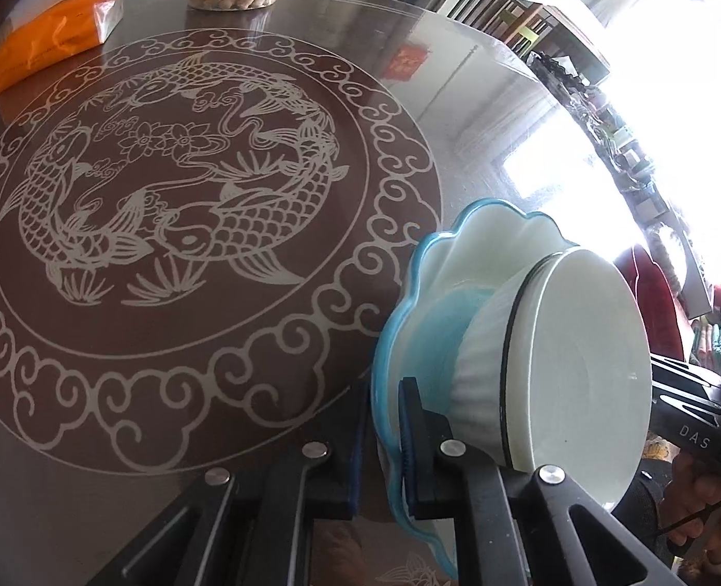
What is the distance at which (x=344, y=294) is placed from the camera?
15.5cm

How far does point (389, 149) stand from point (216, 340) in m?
0.16

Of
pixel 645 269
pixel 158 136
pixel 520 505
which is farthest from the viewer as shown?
pixel 645 269

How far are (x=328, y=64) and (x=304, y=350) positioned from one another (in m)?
0.23

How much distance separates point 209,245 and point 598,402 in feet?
0.68

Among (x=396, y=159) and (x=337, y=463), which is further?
(x=396, y=159)

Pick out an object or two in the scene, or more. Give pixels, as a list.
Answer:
- blue-rimmed plate (405, 313)

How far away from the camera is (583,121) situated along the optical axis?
559mm

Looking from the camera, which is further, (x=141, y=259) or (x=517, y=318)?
(x=141, y=259)

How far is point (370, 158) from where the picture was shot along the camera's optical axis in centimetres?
19.4

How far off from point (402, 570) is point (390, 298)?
5.69 inches

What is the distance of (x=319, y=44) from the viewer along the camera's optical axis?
23.0 centimetres

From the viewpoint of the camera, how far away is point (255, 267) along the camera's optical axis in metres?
0.14

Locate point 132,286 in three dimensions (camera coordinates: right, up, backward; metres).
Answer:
(-0.104, 0.004, -0.117)

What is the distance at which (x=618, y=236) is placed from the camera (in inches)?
13.49

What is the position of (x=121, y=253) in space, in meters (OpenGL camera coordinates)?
(-0.114, 0.020, -0.119)

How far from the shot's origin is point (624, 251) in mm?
229

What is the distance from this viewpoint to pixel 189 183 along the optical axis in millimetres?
143
